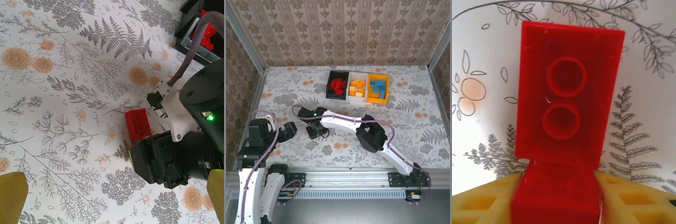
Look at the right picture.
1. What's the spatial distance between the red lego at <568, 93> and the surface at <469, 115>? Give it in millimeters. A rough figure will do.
Approx. 58 mm
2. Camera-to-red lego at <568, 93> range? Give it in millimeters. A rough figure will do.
Approx. 62 mm
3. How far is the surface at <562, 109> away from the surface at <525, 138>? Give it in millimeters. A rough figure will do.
Approx. 18 mm
